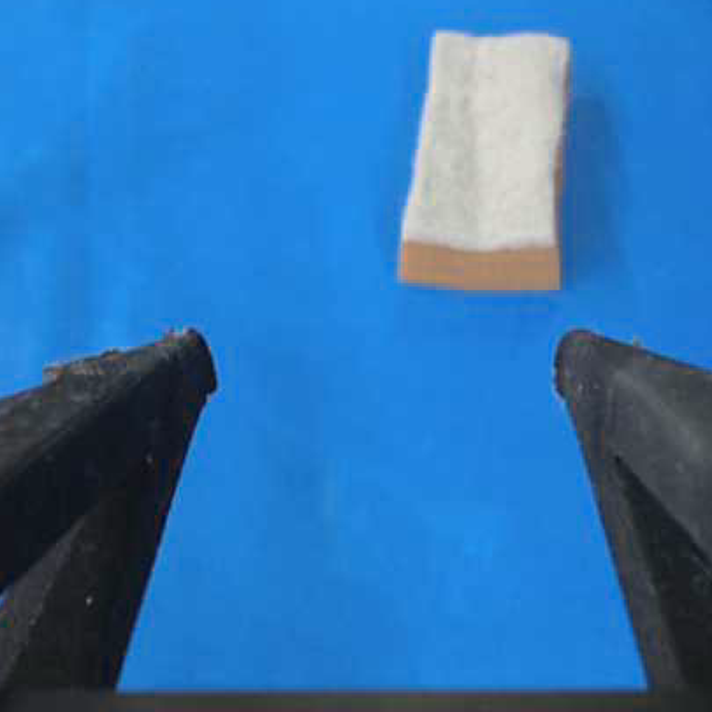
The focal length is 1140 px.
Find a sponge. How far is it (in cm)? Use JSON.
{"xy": [484, 157], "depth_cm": 42.1}
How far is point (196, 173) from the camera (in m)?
0.460
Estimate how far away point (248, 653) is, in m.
0.345
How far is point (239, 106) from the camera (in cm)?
48.1
